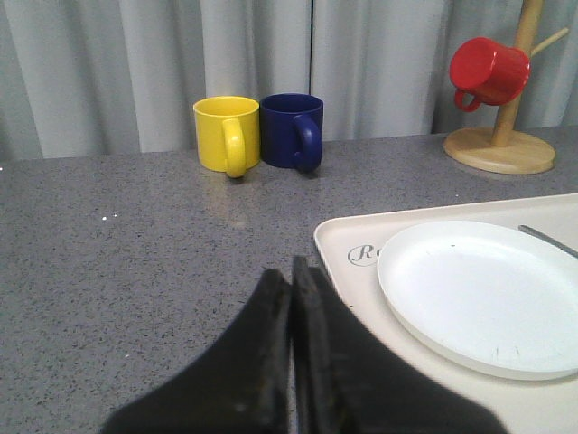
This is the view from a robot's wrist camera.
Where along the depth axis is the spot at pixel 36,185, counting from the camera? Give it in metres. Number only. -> 0.568
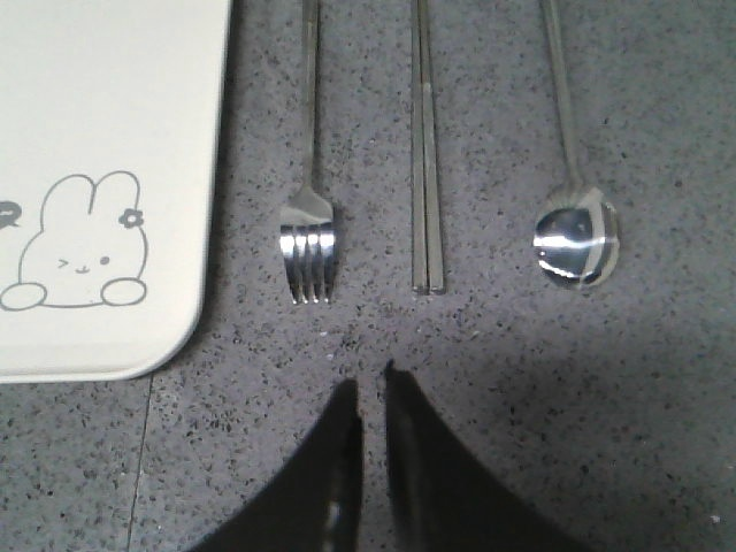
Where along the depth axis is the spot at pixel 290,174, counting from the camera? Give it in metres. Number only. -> 0.279
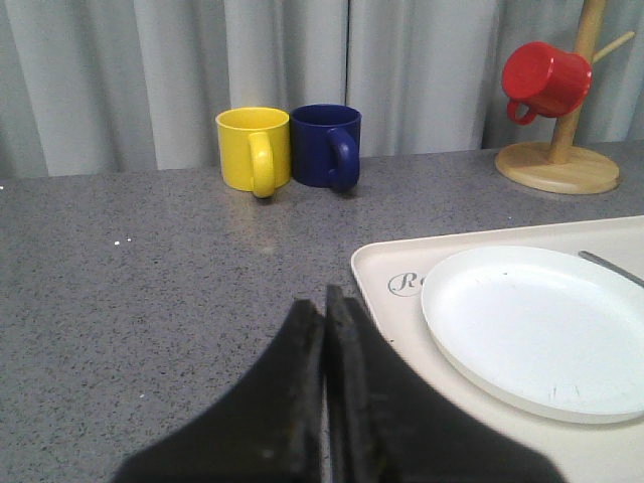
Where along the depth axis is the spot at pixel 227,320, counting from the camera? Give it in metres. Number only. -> 0.396
